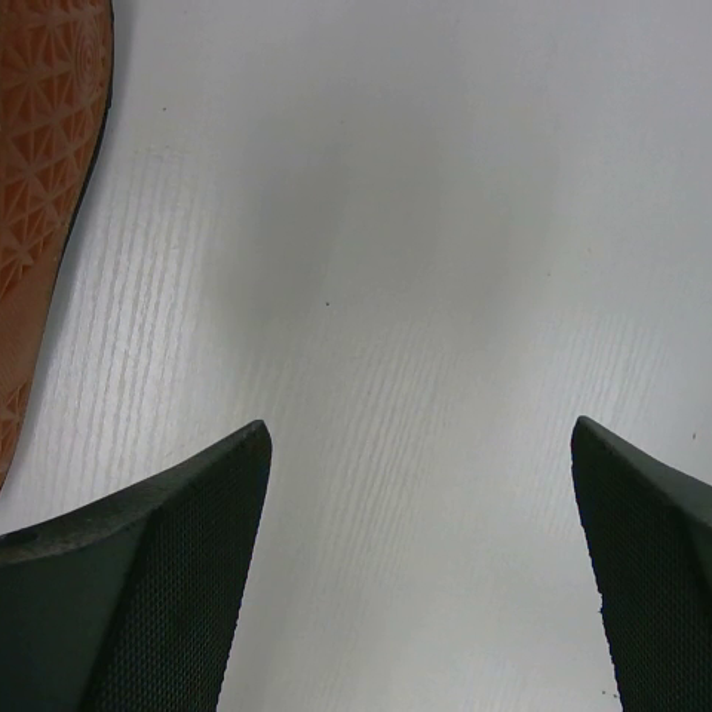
the orange patterned sole lateral offset from jaws: 105 mm left
depth of the orange patterned sole: 164 mm
